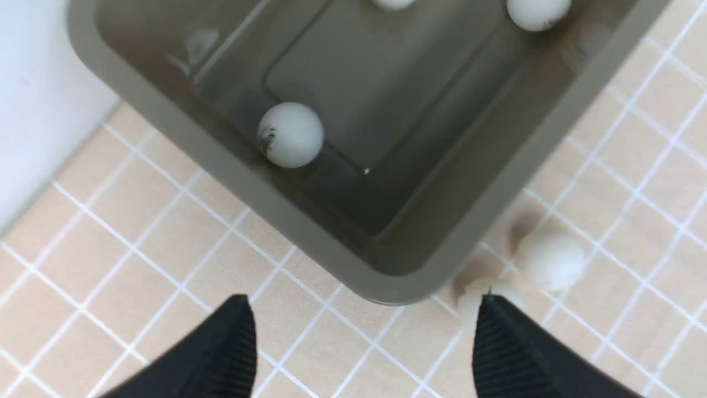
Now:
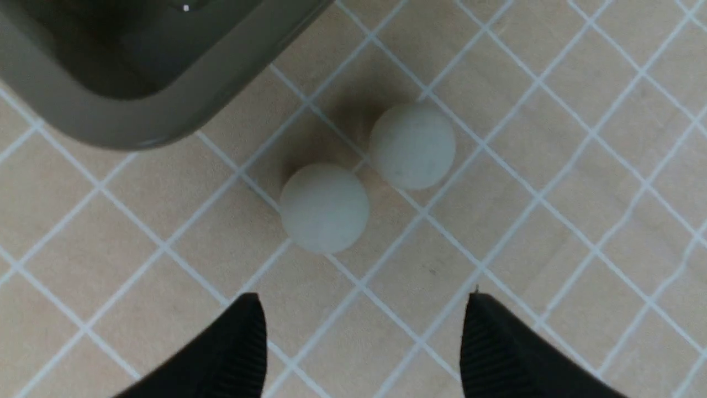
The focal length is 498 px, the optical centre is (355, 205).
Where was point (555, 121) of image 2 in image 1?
[652, 223]
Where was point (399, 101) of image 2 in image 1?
[535, 221]
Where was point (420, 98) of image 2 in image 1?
[546, 215]
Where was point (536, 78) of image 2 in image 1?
[634, 191]
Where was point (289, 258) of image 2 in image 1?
[464, 343]
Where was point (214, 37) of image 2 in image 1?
[395, 186]
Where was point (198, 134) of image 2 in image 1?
hidden
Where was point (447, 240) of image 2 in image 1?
[578, 321]
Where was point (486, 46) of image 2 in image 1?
[594, 170]
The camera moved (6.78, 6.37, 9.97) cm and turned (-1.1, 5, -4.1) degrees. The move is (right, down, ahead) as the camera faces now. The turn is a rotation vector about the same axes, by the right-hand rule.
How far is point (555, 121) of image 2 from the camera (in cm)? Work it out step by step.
Same point in image 1: (652, 223)
Lens distortion: small
With the camera's turn undone = (652, 223) rotated by (1.1, -5, 4.1) degrees = (594, 232)
Shift in y = 232 - 121 = 111 px
Pixels from centre = 232 - 205 = 27 px
Depth = (focal length * move down - pixels from centre * move ahead) / shift = (498 * 6.37 - 27 * 9.97) / 111 = (3172.26 - 269.19) / 111 = 2903.07 / 111 = 26.2 cm
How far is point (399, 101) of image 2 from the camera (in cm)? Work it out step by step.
Same point in image 1: (535, 221)
Lens distortion: small
With the camera's turn undone = (535, 221) rotated by (1.1, -5, 4.1) degrees = (486, 222)
Shift in y = 222 - 101 = 121 px
Pixels from centre = 222 - 205 = 17 px
Depth = (focal length * move down - pixels from centre * move ahead) / shift = (498 * 6.37 - 17 * 9.97) / 121 = (3172.26 - 169.49) / 121 = 3002.77 / 121 = 24.8 cm
